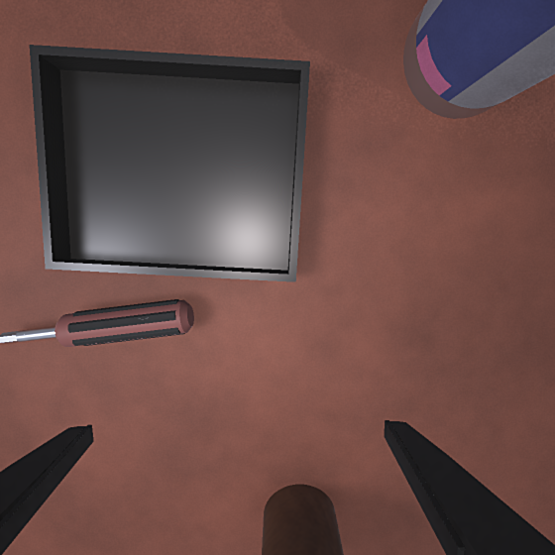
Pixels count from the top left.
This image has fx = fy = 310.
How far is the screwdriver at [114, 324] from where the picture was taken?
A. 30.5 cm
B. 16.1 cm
B
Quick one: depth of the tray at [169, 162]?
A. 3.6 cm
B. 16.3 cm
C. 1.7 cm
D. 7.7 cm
B
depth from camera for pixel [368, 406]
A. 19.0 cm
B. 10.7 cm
A
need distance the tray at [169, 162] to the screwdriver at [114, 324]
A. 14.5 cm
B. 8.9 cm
B
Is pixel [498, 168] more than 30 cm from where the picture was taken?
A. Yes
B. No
B
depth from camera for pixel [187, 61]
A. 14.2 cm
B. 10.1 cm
A
